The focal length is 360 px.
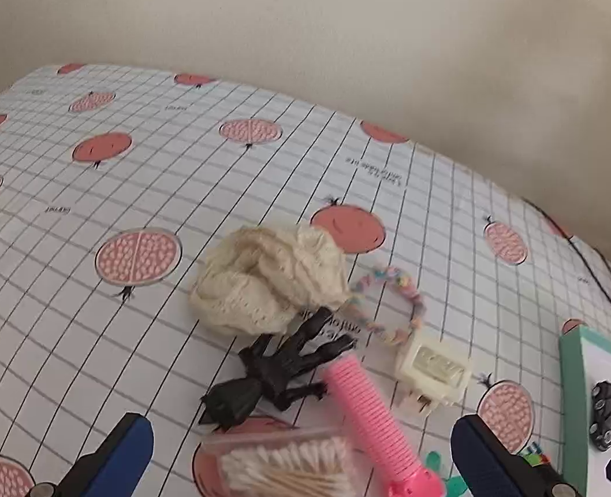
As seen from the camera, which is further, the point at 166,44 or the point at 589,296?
the point at 166,44

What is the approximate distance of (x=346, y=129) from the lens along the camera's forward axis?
1.481ft

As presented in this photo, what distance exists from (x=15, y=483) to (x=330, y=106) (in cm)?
61.0

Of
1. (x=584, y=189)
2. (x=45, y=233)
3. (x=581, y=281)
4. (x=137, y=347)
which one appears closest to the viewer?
(x=137, y=347)

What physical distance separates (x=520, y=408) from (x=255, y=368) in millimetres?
224

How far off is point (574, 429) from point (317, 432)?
0.23 m

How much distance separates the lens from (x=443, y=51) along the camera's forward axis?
43.2 centimetres

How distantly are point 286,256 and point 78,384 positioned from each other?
16.5cm

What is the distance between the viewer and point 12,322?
0.669 ft

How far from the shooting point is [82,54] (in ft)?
1.95

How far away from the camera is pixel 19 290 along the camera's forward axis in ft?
0.73

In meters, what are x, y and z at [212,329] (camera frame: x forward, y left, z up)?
(0.236, 0.064, -0.055)

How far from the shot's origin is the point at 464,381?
21.4 centimetres

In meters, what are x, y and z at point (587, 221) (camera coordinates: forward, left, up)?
(0.484, -0.495, 0.077)

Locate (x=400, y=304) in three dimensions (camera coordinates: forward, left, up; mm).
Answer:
(282, -78, -44)

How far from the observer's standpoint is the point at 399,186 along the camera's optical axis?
0.39 m

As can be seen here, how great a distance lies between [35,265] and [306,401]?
251 mm

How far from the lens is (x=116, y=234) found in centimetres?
27.5

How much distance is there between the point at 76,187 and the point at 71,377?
8.06 inches

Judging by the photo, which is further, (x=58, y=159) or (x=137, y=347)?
(x=58, y=159)

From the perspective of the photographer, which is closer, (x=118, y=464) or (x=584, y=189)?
(x=118, y=464)

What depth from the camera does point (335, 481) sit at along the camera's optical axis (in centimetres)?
16.0

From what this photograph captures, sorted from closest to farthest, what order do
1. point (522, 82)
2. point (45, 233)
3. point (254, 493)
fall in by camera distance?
point (254, 493) < point (45, 233) < point (522, 82)
